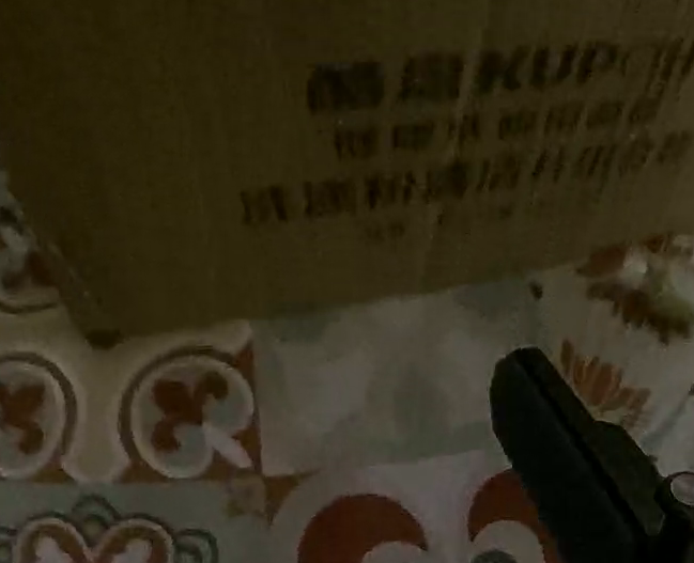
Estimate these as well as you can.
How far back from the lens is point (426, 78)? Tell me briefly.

Depth: 129 mm.

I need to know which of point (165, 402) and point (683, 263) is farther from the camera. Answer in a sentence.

Point (683, 263) sits farther back.

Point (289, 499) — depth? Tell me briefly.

166 mm from the camera.

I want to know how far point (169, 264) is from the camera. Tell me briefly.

Depth: 161 mm.

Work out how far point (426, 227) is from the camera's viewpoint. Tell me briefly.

173 mm, roughly.

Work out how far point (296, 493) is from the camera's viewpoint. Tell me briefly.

Somewhere near 167 mm.

